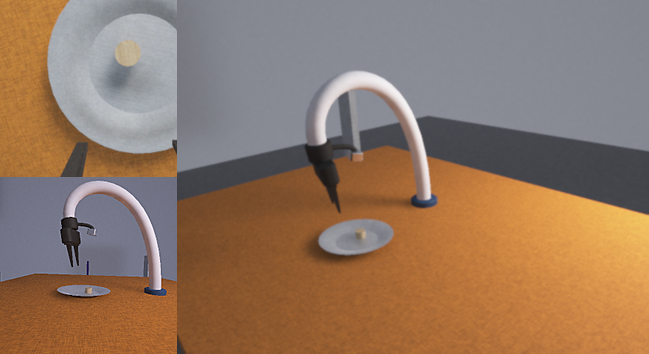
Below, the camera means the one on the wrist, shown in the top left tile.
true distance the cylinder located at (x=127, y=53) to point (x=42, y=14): 11.5 cm
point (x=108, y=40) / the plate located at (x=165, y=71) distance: 7.6 cm
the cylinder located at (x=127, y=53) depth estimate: 20.0 cm
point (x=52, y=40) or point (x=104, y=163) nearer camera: point (x=52, y=40)
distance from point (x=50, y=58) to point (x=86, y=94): 6.0 cm
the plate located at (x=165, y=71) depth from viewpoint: 21.6 cm
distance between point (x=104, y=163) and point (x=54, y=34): 17.8 cm
